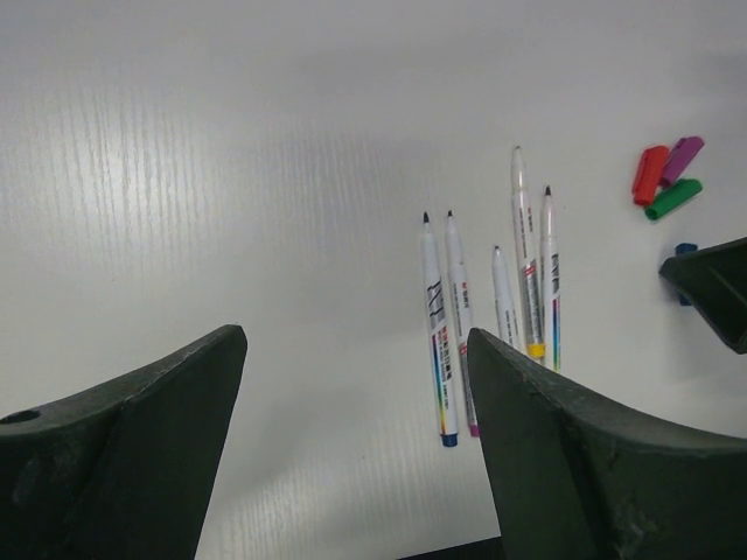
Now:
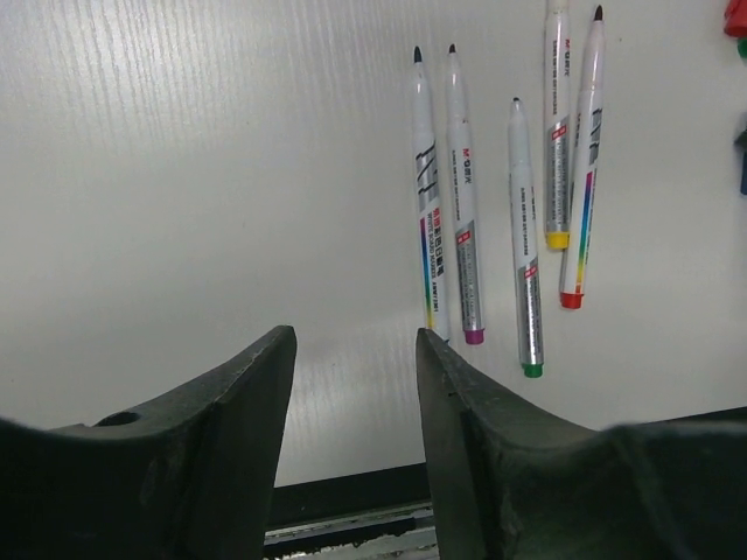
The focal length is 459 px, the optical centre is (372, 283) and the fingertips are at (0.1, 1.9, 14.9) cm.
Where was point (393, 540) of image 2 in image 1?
out of view
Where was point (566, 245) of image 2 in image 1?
[543, 354]
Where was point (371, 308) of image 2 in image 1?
[394, 407]
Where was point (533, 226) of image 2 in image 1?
[517, 340]
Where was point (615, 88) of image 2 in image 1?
[565, 240]
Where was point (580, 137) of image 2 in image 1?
[545, 273]
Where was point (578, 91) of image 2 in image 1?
[540, 242]
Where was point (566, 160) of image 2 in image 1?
[536, 290]
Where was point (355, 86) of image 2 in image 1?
[381, 239]
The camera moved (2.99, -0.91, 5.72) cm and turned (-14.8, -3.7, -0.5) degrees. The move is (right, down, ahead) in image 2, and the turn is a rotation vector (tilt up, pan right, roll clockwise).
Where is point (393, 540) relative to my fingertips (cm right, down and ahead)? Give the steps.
Same point in image 1: out of view, so can't triangulate
Estimated depth ≈ 23.5 cm
Right of the camera = (x − centre x) × depth ÷ focal length = (393 − 372) × 23.5 ÷ 459 = 1.1 cm
Down from the camera = (y − centre y) × depth ÷ focal length = (540 − 283) × 23.5 ÷ 459 = 13.2 cm
Offset = (right, down, depth) − fingertips = (1.1, 13.2, 23.5) − (0.1, 1.9, 14.9) = (1.0, 11.3, 8.6) cm
Between the fingers? no
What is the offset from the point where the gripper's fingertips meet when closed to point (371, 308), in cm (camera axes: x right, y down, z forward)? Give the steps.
Same point in image 1: (394, 407)
Lens distortion: small
With the camera's turn undone = (394, 407) rotated by (14.8, 3.7, 0.5) degrees = (422, 286)
Parallax in x = 422 − 371 = 51 px
Pixels from centre = 422 − 372 = 50 px
Depth = (focal length × move right − pixels from centre × move ahead) ÷ parallax = (459 × 2.99 − 50 × 5.72) ÷ 51 = (1372.41 − 286) ÷ 51 = 1086.41 ÷ 51 = 21.3 cm
Right of the camera = (x − centre x) × depth ÷ focal length = (371 − 372) × 21.3 ÷ 459 = 0.0 cm
Down from the camera = (y − centre y) × depth ÷ focal length = (308 − 283) × 21.3 ÷ 459 = 1.2 cm
Offset = (right, down, depth) − fingertips = (0.0, 1.2, 21.3) − (0.1, 1.9, 14.9) = (-0.1, -0.7, 6.4) cm
Between the fingers? no
